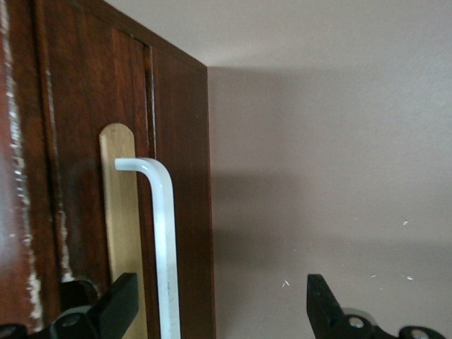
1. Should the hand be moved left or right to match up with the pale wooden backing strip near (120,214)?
The answer is left.
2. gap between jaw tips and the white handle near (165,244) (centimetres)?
Estimated at 4.1 centimeters.
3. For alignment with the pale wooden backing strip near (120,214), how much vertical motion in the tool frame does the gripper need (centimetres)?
About 4.3 centimeters up.
